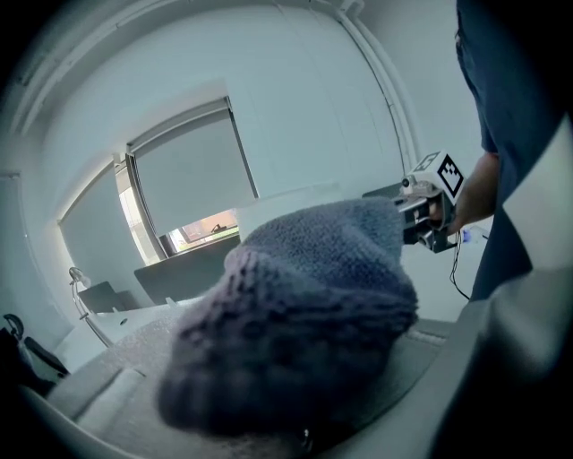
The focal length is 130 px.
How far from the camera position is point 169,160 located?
0.633 metres

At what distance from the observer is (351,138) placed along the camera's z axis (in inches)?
25.57

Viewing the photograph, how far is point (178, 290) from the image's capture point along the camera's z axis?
1.822 feet

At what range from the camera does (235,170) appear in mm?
742

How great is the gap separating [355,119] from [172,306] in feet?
4.907

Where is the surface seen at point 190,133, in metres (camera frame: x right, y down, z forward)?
(-0.580, -0.574, 0.622)

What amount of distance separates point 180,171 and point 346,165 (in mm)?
982

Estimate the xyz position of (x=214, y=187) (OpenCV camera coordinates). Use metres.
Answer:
(-0.425, -0.236, 0.737)

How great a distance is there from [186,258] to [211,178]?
18.58 inches

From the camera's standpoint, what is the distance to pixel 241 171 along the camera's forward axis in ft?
2.460

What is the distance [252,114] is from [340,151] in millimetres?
491

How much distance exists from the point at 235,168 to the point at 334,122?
62.1 cm

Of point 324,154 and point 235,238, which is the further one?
point 324,154

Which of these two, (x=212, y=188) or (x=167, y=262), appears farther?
(x=212, y=188)

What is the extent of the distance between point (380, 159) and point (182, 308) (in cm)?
146.2

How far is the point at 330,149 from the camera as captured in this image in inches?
25.11

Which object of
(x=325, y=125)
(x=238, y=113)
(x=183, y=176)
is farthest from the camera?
(x=183, y=176)

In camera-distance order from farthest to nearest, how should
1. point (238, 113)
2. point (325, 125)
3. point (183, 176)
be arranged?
point (183, 176) > point (325, 125) > point (238, 113)

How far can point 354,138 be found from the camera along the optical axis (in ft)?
2.145

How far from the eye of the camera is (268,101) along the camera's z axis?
1.698 feet

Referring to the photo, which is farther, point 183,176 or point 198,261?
point 183,176

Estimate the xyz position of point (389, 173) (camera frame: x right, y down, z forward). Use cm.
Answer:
(70.5, -36.9, 75.7)

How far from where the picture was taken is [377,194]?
61.5cm
